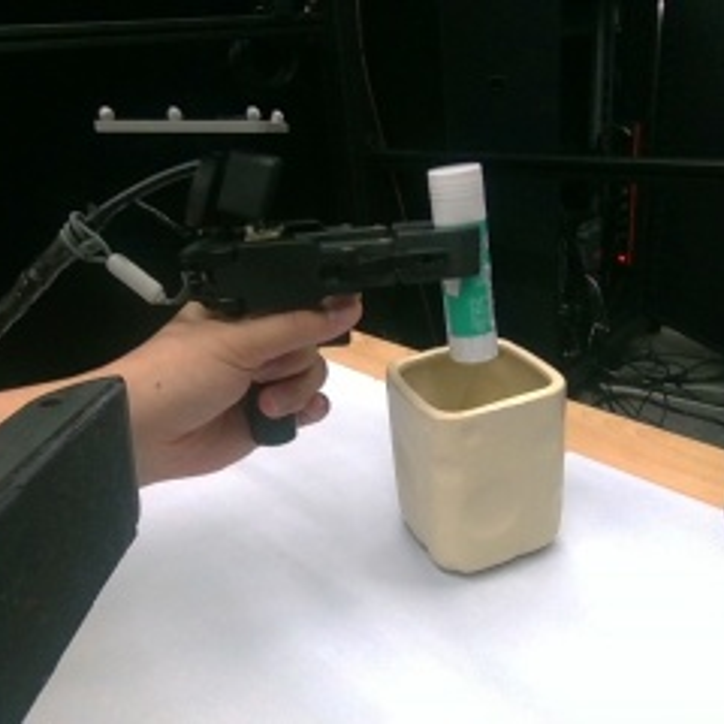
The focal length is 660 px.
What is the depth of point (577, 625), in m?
0.331
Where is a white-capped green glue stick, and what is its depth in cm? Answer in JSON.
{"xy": [460, 209], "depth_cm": 30.8}
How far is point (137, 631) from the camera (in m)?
0.355
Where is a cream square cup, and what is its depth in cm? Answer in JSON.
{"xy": [478, 414], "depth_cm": 32.2}
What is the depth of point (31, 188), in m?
1.050
